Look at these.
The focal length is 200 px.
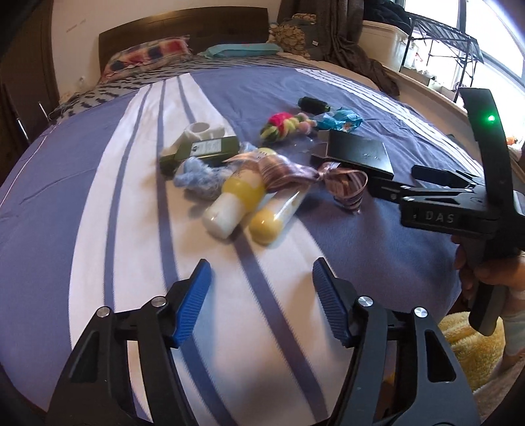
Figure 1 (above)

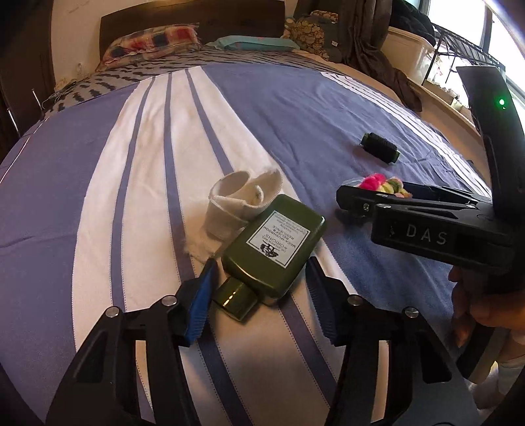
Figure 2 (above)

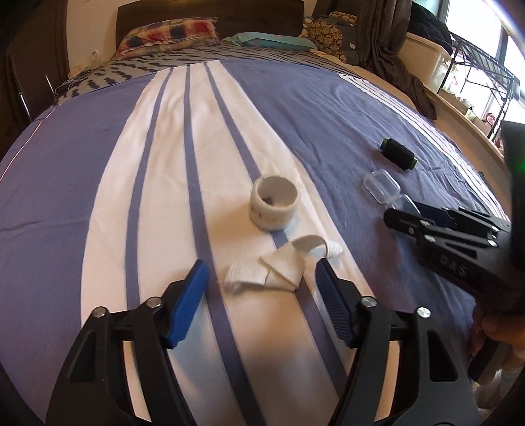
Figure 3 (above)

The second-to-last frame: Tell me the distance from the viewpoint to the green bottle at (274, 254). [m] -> 0.107
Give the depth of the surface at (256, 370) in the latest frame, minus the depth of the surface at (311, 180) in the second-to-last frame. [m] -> -0.101
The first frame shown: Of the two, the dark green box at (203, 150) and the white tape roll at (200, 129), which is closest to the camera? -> dark green box
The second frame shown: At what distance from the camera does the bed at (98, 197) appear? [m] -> 0.149
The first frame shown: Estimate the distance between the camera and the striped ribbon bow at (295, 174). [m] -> 0.140
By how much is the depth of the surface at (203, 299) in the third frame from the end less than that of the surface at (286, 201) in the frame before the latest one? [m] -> 0.031
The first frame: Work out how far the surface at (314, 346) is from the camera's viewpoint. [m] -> 0.094
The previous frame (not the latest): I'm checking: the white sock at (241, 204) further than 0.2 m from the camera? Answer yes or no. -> no
